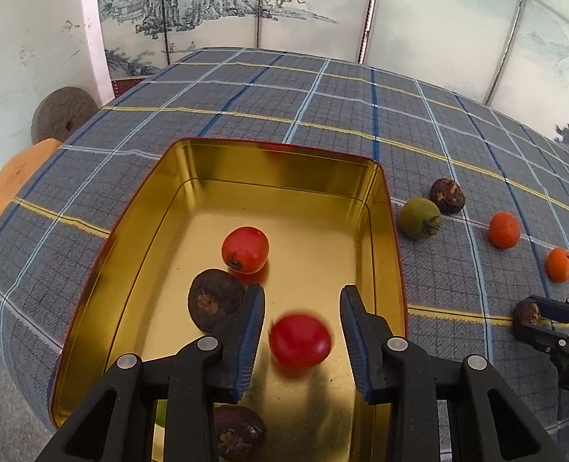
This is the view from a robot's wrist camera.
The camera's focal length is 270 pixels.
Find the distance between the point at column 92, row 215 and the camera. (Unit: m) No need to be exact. 0.22
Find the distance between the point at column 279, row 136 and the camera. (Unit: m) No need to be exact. 0.31
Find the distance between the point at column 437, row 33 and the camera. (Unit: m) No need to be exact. 0.61
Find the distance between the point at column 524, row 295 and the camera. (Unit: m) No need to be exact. 0.18
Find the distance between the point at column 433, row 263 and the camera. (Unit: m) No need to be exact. 0.21
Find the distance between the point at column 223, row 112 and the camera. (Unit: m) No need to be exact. 0.34
